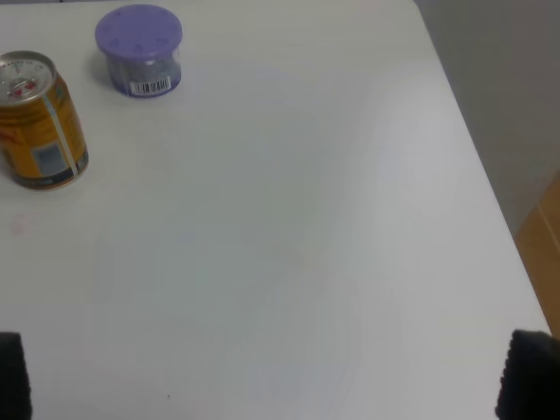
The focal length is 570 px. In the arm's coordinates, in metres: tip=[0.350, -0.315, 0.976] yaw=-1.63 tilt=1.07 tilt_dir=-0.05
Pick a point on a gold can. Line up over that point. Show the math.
Gold can: at (31, 121)
Where the gripper would land: below the image
Error right in the image ≈ -0.166 m
Error up in the image ≈ 0.273 m
Image right, in the arm's axes = (cos(yaw), sin(yaw)) = (cos(-1.63), sin(-1.63)) = (-0.059, -0.998)
Image up, in the arm's axes = (-sin(yaw), cos(yaw)) = (0.998, -0.059)
Move = error right × image right + error up × image up = -0.166 × (-0.059, -0.998) + 0.273 × (0.998, -0.059) = (0.282, 0.150) m
Goal = tip + move = (0.350, -0.315) + (0.282, 0.150) = (0.632, -0.165) m
Length of the move = √(0.282² + 0.150²) = 0.319 m
Lined up to begin with (within 0.02 m)? 0.319 ≥ 0.02, so no
